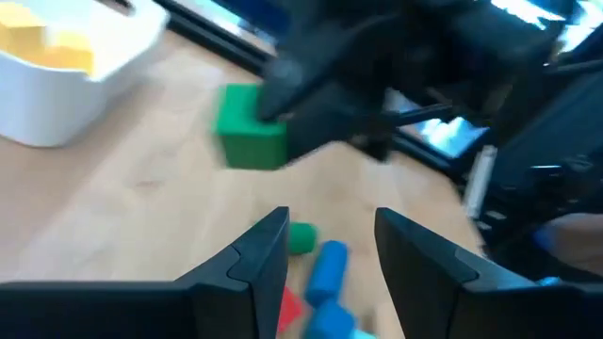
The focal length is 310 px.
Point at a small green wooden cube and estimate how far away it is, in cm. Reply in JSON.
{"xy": [252, 139], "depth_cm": 13.4}
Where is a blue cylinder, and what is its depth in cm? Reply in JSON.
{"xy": [323, 288], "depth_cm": 25.6}
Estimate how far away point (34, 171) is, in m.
0.227
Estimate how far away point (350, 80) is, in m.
0.140
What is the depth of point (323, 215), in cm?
36.8
